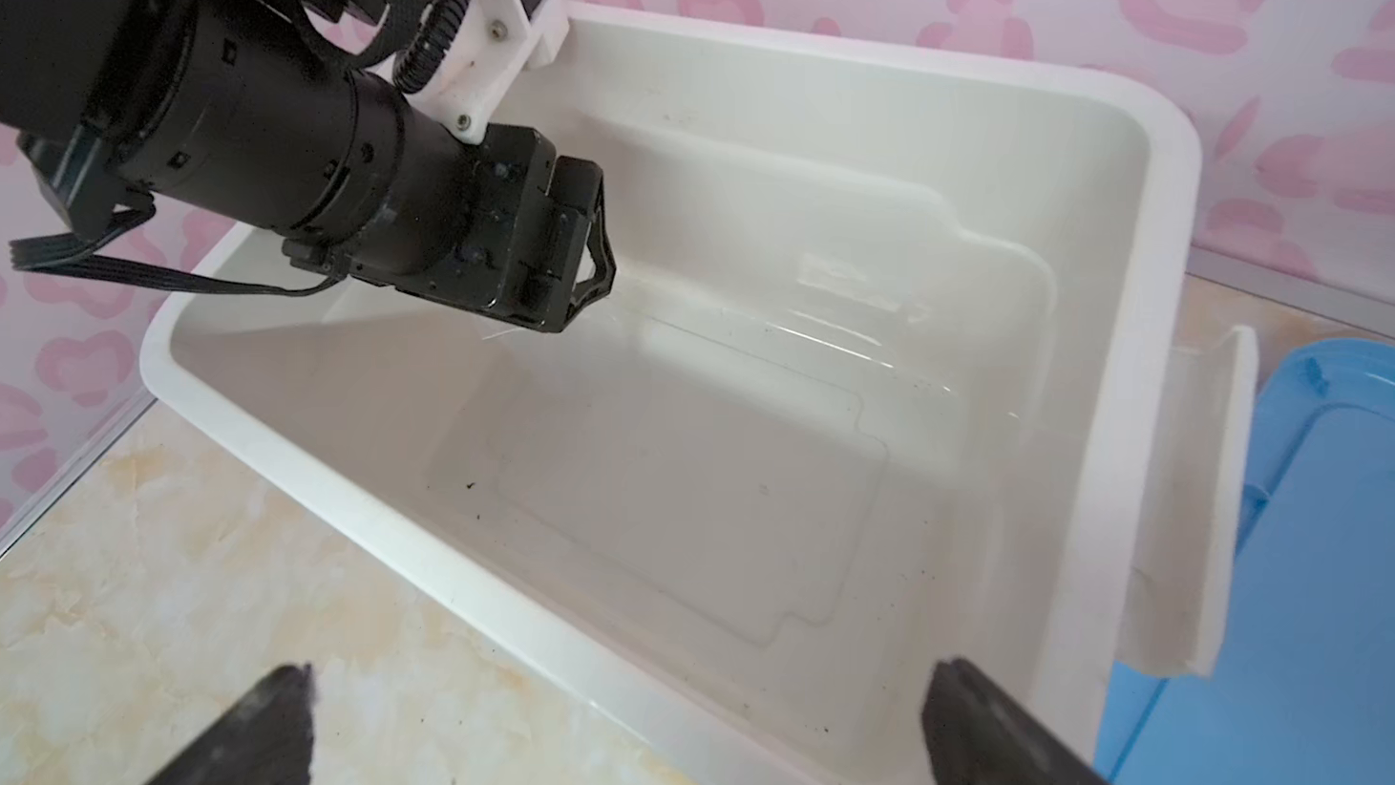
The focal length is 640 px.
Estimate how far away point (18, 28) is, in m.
0.117
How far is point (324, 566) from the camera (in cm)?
37.9
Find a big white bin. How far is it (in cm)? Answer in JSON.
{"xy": [803, 479], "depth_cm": 33.6}
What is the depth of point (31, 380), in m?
0.490
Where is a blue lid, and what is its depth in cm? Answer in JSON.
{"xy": [1338, 770], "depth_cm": 23.7}
